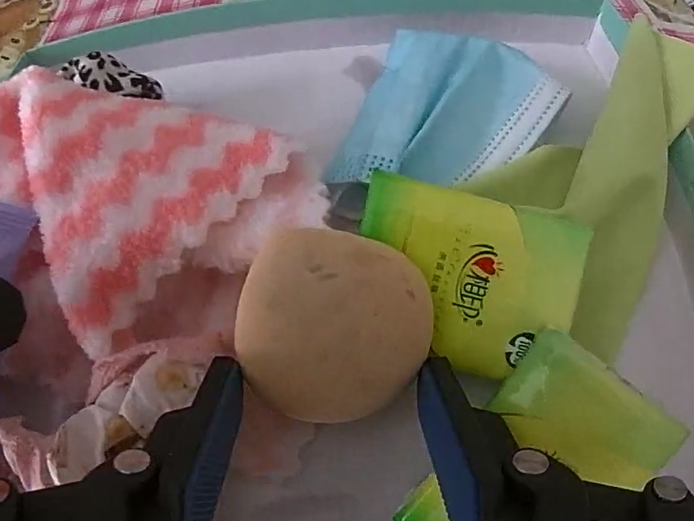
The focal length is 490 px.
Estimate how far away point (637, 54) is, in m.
0.155
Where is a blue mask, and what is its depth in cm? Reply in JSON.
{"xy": [450, 109], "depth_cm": 16.2}
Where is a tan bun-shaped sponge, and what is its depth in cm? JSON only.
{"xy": [331, 338], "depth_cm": 11.4}
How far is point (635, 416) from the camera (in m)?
0.092
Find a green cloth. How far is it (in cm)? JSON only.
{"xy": [614, 184], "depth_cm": 13.6}
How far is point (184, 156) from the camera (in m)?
0.130
